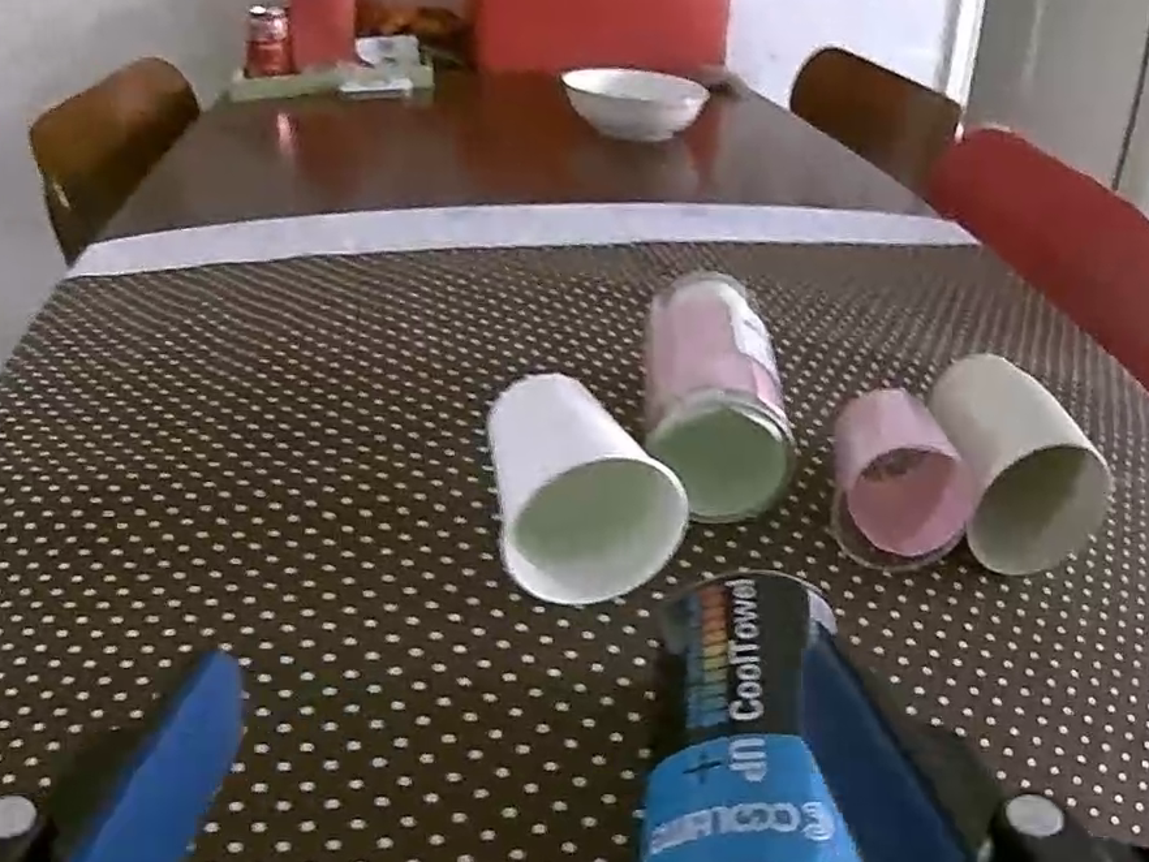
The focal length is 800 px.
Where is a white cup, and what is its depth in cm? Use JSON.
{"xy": [592, 520], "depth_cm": 33.4}
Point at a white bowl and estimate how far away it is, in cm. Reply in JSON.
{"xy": [622, 103], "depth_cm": 83.4}
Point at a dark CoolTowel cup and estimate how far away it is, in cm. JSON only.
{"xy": [744, 843], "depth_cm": 18.3}
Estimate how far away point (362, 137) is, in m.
0.86
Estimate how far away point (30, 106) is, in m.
1.20
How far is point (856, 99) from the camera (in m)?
1.10
